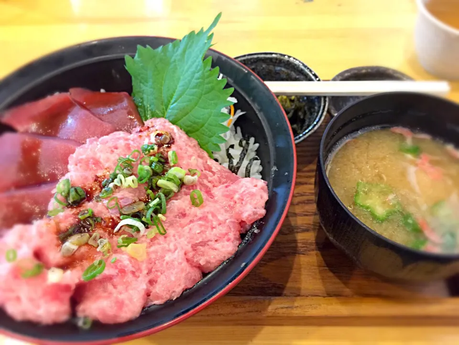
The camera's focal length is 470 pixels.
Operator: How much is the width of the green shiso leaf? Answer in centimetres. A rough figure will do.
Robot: 8
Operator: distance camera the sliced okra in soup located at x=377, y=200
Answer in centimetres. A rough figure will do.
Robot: 26
